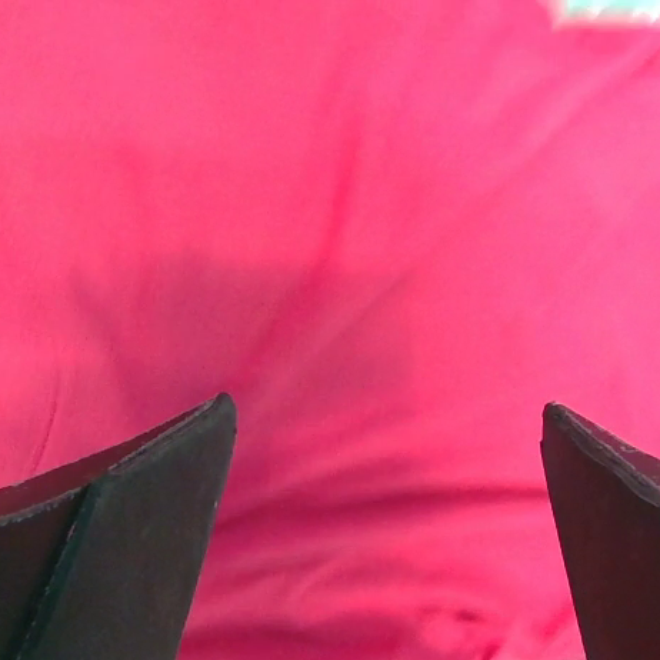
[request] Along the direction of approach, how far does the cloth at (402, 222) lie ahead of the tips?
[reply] 99 mm
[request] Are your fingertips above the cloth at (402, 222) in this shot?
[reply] no
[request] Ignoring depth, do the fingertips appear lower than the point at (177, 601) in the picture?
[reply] no
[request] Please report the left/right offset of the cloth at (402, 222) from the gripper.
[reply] 2 mm right
